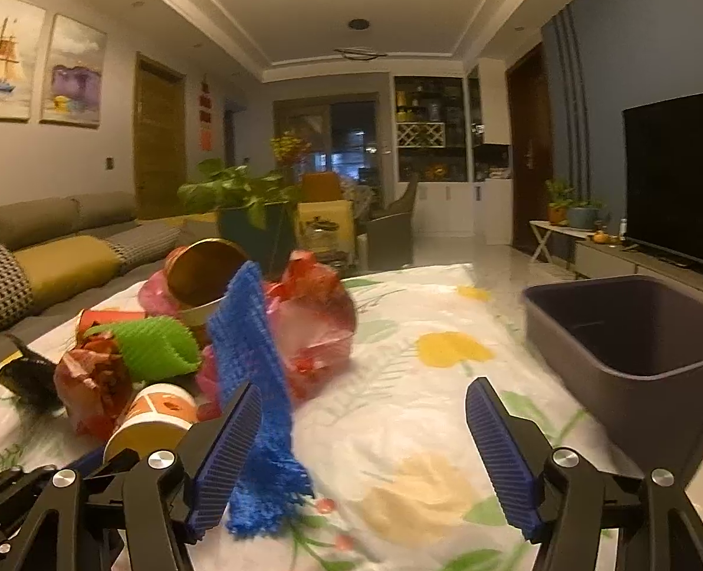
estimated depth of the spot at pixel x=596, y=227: 7 feet
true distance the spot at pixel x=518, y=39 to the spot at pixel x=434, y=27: 3 feet
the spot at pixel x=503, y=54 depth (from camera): 11 feet
